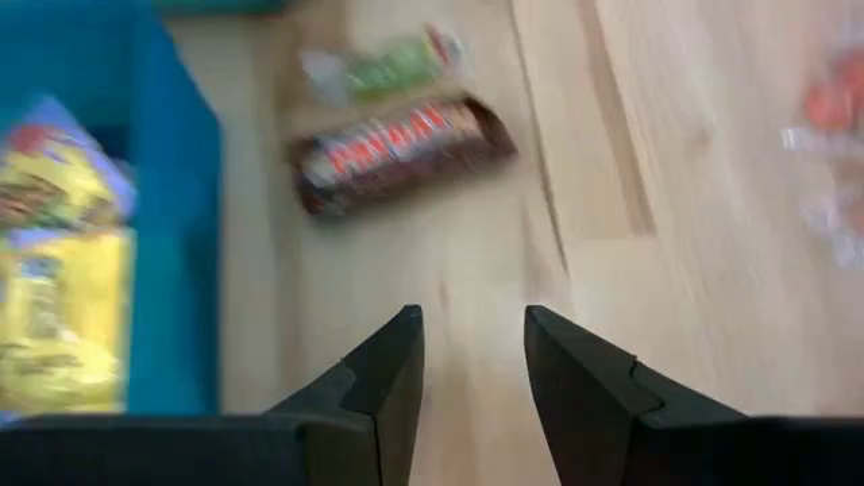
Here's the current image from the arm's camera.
(1) Does a leftward translation of the gripper move it toward the blue bin at pixel [88, 53]? Yes or no?
Solution: yes
(2) Along the horizontal axis, is the yellow packet at pixel [64, 309] left of the end effector? Yes or no?
Solution: yes
(3) Which way in the image should the gripper move, vertically, to back off from the blue bin at pixel [88, 53]? Reply with up or down.
Solution: down
(4) On screen, relative to the blue bin at pixel [88, 53], is the yellow packet at pixel [64, 309] up or down?
Solution: down
